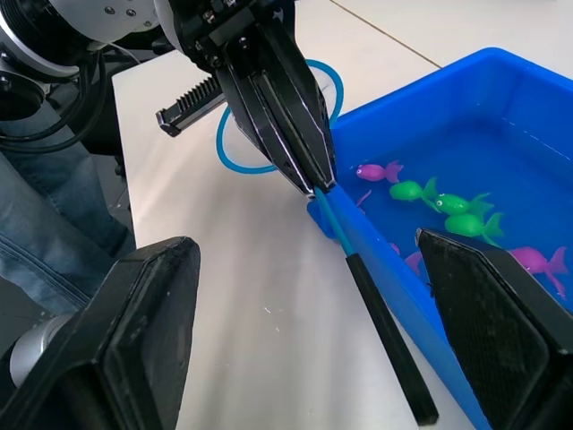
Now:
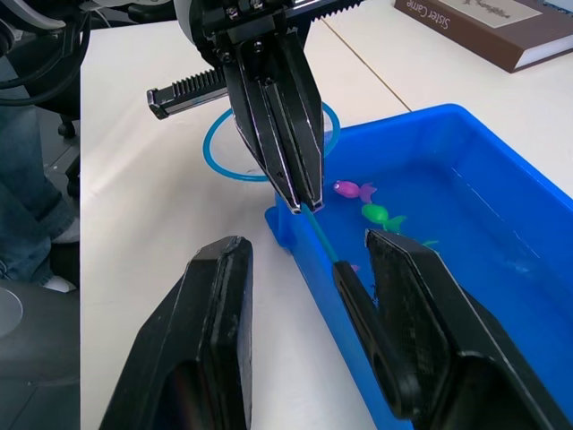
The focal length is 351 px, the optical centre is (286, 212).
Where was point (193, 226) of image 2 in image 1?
[236, 232]
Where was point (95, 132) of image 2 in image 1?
[135, 162]
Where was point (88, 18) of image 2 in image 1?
[100, 57]
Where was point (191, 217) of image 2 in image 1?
[233, 223]
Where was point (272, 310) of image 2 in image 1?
[326, 301]
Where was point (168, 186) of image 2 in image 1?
[208, 199]
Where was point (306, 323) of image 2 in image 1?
[364, 310]
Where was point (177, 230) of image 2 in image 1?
[222, 239]
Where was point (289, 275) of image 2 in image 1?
[338, 263]
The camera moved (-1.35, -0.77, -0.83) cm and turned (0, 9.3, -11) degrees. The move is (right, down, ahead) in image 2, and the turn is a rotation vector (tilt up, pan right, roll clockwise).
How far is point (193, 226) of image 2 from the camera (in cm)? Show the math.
In image 1: (236, 232)
Lens distortion: small
Without the rotation = (236, 232) rotated by (0, -9.3, 11) degrees = (173, 217)
Parallax in x = 173 - 193 = -20 px
Pixels from centre = 173 - 286 = -113 px
Depth = (focal length * move right - pixels from centre * move ahead) / parallax = (351 * (-1.35) - (-113) * (-0.83)) / (-20) = (-473.85 - 93.79) / (-20) = -567.64 / (-20) = 28.4 cm
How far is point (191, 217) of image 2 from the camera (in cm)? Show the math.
In image 1: (233, 223)
Lens distortion: small
Without the rotation = (233, 223) rotated by (0, -9.3, 11) degrees = (172, 207)
Parallax in x = 172 - 191 = -19 px
Pixels from centre = 172 - 286 = -114 px
Depth = (focal length * move right - pixels from centre * move ahead) / parallax = (351 * (-1.35) - (-114) * (-0.83)) / (-19) = (-473.85 - 94.62) / (-19) = -568.47 / (-19) = 29.9 cm
